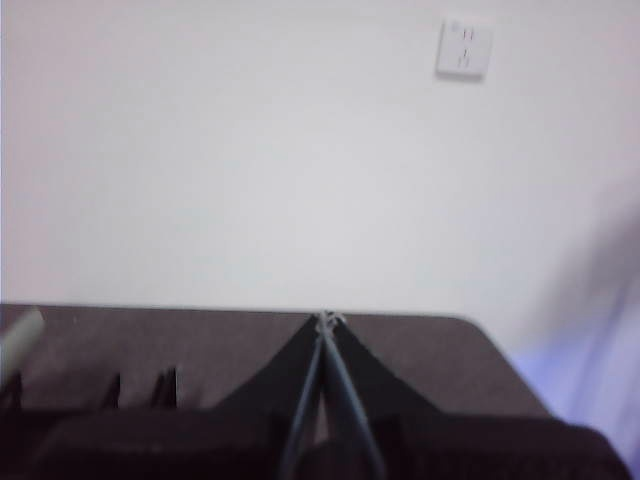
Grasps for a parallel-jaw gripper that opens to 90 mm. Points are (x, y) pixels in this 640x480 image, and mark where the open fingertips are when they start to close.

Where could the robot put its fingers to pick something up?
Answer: [[102, 416], [125, 389]]

